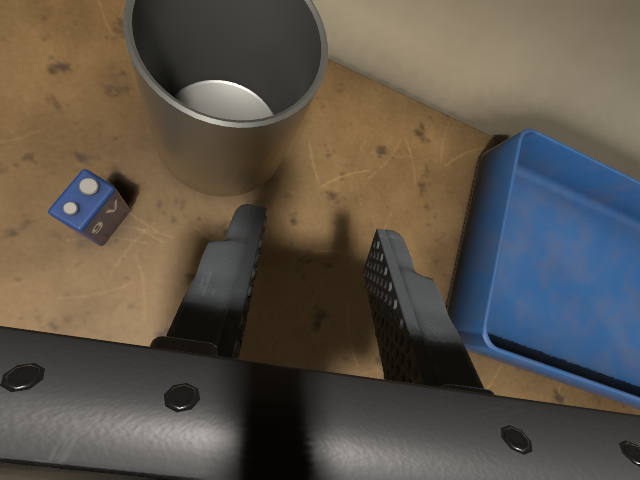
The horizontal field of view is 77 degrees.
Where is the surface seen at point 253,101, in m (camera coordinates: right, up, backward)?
(-0.043, 0.090, -0.264)

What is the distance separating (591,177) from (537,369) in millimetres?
149

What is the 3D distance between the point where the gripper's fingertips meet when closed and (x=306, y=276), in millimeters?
106

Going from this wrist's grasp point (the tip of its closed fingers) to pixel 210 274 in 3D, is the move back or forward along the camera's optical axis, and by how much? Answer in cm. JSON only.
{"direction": "back", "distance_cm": 4.9}

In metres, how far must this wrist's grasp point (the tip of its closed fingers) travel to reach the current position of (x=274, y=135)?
0.054

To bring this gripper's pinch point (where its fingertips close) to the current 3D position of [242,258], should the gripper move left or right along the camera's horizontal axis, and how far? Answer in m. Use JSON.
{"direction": "left", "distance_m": 0.020}

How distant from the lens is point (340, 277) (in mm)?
262

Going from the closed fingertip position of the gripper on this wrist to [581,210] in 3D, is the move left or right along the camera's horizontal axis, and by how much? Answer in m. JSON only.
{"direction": "right", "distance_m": 0.211}

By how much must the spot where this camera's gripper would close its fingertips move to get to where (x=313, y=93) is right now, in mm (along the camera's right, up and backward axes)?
(-2, 61, -14)

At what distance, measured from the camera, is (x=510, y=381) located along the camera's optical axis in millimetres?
283

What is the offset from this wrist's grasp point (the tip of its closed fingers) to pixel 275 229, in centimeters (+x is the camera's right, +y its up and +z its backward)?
(-2.7, 0.7, -10.3)

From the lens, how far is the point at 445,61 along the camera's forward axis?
0.263 metres

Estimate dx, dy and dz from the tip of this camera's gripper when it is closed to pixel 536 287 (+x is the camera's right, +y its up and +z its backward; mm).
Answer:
(161, -35, -147)

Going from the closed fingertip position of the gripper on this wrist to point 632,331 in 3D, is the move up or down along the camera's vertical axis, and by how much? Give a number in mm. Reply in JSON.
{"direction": "down", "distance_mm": 71}

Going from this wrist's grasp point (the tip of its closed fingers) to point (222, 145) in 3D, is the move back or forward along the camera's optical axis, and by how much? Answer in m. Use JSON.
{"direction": "forward", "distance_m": 0.019}

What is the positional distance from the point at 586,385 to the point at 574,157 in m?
0.152

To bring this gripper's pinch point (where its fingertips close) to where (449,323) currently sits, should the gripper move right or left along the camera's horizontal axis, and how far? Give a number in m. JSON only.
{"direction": "right", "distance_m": 0.035}

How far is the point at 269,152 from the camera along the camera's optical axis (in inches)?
7.66

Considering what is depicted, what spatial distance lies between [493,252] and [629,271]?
0.542 ft

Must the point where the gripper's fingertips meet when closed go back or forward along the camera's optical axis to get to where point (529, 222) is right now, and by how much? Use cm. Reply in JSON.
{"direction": "forward", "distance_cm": 15.5}
